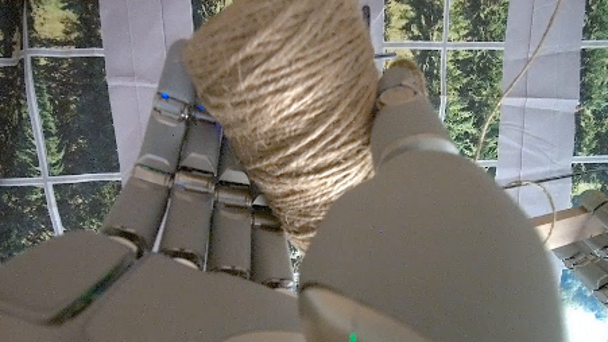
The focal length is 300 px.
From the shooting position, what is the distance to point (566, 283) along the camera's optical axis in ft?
2.197

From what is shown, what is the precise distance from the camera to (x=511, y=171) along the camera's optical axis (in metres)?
0.638

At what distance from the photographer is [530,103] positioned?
636mm

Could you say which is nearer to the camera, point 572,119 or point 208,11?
point 208,11

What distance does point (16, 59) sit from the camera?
492 mm

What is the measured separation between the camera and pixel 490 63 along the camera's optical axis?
61.7 centimetres

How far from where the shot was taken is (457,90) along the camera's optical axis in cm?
60.7

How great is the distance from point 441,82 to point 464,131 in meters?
0.097

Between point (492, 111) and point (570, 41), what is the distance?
0.186m

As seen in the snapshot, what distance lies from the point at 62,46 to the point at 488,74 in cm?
76.2

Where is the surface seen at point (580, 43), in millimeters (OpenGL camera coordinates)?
(511, 215, -647)

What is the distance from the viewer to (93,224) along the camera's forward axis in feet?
1.746

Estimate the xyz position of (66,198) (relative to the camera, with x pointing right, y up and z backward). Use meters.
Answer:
(-0.445, -0.047, -0.514)

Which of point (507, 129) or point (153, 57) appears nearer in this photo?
point (153, 57)

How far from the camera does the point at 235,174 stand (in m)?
0.115

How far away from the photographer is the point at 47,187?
19.85 inches

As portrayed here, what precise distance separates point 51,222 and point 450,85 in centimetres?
78.5

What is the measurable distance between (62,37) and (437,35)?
0.654m

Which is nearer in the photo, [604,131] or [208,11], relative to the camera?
[208,11]

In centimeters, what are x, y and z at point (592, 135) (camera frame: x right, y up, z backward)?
(55.7, 5.9, -66.0)

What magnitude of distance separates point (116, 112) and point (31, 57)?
15.5cm
